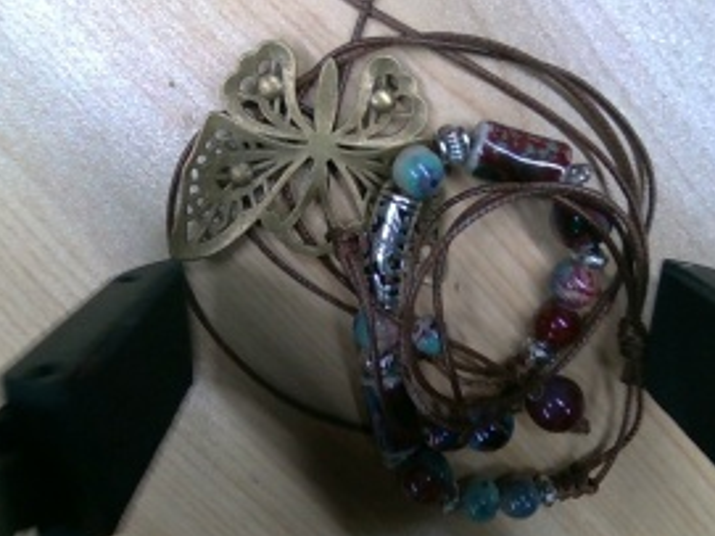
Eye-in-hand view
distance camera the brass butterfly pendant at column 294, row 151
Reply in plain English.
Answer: The image puts the brass butterfly pendant at column 294, row 151 at a depth of 9.3 centimetres.
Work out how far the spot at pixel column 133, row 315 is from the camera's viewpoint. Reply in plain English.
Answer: The spot at pixel column 133, row 315 is at a depth of 7.4 centimetres.
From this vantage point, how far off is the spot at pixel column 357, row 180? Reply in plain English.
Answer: Looking through the camera, the spot at pixel column 357, row 180 is about 9.5 centimetres away.
